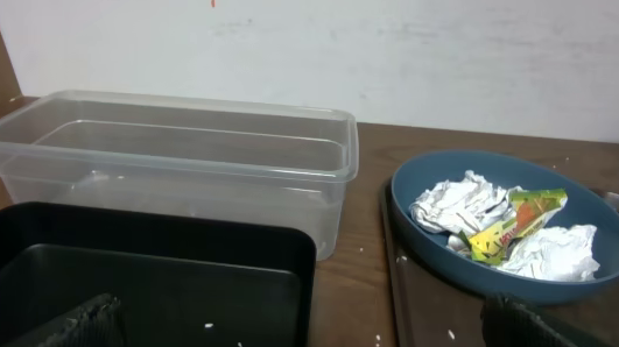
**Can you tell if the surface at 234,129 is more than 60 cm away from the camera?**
No.

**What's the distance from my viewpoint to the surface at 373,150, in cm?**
53.2 cm.

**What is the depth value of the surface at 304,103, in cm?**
60.9 cm.

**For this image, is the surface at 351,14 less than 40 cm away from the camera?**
No.

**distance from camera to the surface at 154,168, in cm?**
28.6 cm.

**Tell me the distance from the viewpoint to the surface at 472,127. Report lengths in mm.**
606 mm.

